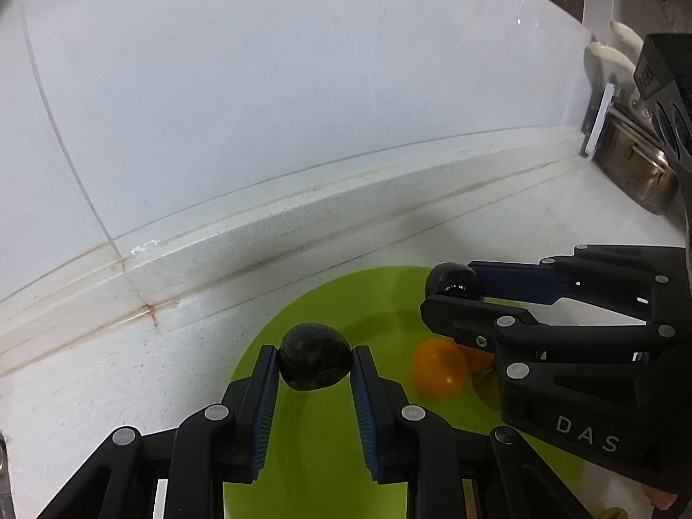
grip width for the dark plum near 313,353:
3 cm.
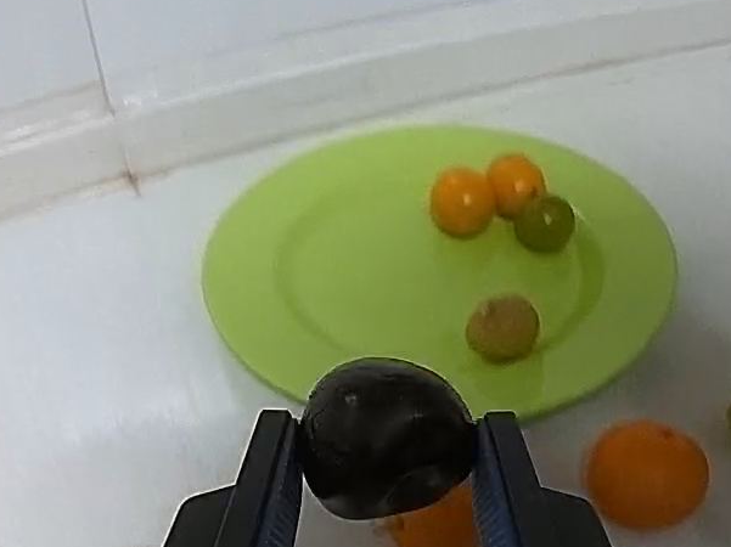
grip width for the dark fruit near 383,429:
3 cm.
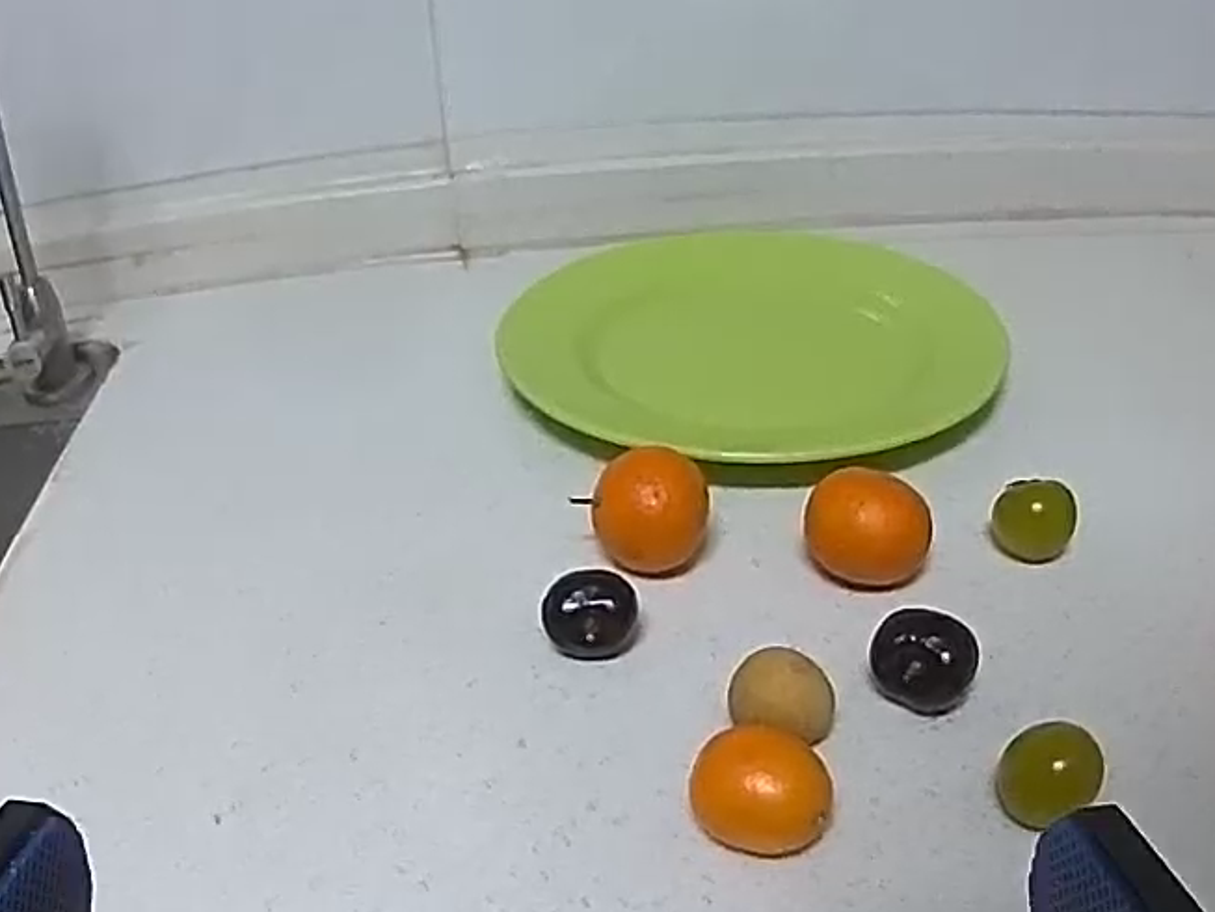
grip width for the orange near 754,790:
4 cm.
